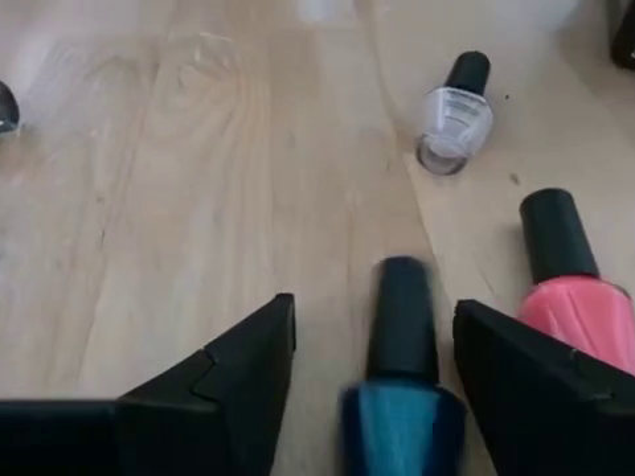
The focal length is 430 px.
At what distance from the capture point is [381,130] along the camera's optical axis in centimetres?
15.8

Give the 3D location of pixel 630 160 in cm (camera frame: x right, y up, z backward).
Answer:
(11.6, 2.9, -15.4)

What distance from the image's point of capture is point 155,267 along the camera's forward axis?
0.387ft

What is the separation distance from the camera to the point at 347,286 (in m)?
0.12

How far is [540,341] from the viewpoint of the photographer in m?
0.08

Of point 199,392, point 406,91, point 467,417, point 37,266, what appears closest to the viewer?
point 199,392

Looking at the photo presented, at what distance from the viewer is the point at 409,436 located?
83 millimetres

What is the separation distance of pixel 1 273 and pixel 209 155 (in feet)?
0.22

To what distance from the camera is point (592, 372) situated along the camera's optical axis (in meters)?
0.07

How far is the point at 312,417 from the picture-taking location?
0.10m

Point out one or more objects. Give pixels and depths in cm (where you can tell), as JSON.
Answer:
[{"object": "blue nail polish bottle", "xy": [400, 417], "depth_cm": 8.5}, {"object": "pink bottle", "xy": [578, 311], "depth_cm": 9.7}, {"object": "clear bottle", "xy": [455, 122]}]

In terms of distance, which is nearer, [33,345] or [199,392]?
[199,392]

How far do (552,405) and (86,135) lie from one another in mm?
156

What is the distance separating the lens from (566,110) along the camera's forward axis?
0.17 meters

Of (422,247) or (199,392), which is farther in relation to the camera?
(422,247)

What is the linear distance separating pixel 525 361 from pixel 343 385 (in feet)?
0.14

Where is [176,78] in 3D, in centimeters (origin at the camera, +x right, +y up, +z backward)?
(-5.6, 6.4, -17.3)

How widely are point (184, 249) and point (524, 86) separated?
155 millimetres
